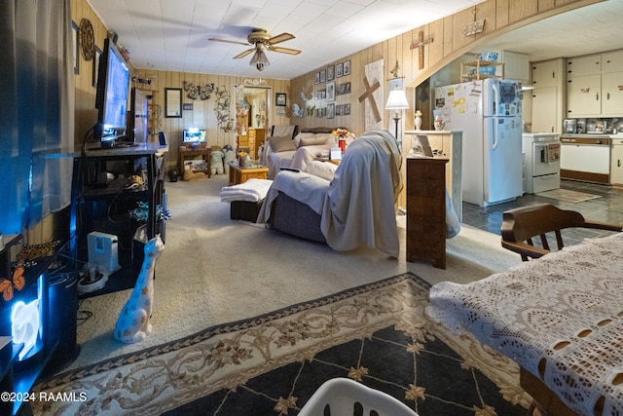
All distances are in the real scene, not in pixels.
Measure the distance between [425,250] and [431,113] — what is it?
3442mm

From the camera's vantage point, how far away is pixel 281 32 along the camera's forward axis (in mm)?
4609

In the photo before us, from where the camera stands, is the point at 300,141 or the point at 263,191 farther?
the point at 300,141

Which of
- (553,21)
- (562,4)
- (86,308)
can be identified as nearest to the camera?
(86,308)

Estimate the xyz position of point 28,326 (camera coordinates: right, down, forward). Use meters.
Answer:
(-1.09, 0.46, 1.33)

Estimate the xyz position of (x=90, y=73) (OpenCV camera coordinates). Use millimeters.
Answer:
(-2301, -1396, 3559)

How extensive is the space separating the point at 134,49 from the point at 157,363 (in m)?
5.62

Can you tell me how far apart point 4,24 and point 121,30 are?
12.0 ft

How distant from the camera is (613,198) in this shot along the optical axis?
5.06 metres

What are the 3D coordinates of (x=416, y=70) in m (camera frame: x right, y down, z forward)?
(1.36, -1.79, 4.46)

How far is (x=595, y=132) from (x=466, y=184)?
4.00 m

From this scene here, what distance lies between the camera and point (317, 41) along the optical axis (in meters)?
5.06

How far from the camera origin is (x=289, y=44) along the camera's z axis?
5.30 meters

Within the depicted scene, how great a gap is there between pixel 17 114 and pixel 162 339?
4.07 ft

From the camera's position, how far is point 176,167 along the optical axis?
25.6 ft

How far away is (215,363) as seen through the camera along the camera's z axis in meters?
1.55

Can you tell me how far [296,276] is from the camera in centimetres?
248

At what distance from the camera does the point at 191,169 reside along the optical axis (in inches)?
293

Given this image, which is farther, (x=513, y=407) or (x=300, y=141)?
(x=300, y=141)

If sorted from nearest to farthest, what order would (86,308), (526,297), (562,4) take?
(526,297)
(86,308)
(562,4)

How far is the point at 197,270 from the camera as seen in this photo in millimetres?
2615

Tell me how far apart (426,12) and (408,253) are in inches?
111
